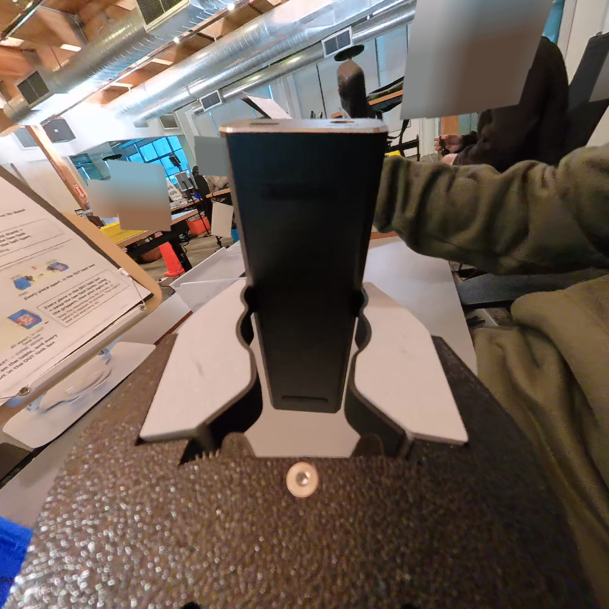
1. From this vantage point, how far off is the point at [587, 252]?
About 302 mm.
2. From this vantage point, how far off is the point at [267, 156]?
About 78 mm.
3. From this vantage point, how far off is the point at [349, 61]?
About 333 mm.
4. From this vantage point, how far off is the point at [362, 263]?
About 102 mm.
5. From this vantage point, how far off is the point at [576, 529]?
About 180 mm.
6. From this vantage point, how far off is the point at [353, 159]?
About 77 mm.
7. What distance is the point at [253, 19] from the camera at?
About 4475 mm.
